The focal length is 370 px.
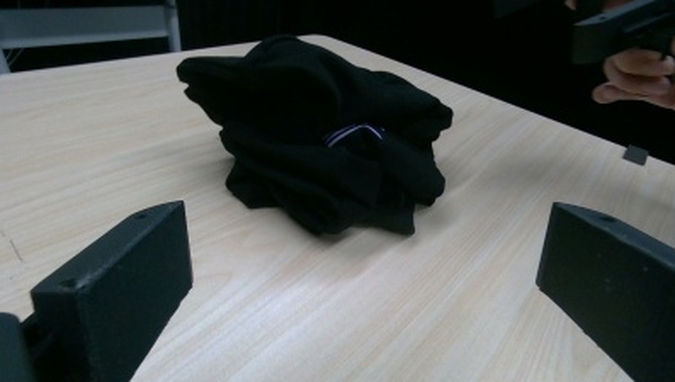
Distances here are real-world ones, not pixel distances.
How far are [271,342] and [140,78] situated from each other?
0.359m

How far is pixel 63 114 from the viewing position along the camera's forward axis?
32.6cm

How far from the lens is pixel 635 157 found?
1.355 feet

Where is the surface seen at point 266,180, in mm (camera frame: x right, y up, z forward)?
(-48, 7, 249)

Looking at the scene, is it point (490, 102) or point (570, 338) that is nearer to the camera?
point (570, 338)

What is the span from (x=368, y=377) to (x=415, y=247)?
9.9 centimetres

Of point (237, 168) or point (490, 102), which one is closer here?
point (237, 168)

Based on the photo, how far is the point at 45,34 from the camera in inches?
66.71

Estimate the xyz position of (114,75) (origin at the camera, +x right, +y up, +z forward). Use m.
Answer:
(-0.251, 0.130, 0.408)

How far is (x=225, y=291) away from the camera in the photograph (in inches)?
7.87

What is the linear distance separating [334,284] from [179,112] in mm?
248

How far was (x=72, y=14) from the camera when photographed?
174.6cm

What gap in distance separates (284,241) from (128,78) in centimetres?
30.5

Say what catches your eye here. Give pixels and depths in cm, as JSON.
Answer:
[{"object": "garment", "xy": [323, 140], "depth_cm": 24.3}]

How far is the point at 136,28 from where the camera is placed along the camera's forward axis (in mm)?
1855

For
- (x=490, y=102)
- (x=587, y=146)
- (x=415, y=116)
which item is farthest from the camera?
(x=490, y=102)

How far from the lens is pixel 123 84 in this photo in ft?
1.287

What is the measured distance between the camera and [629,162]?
15.97 inches
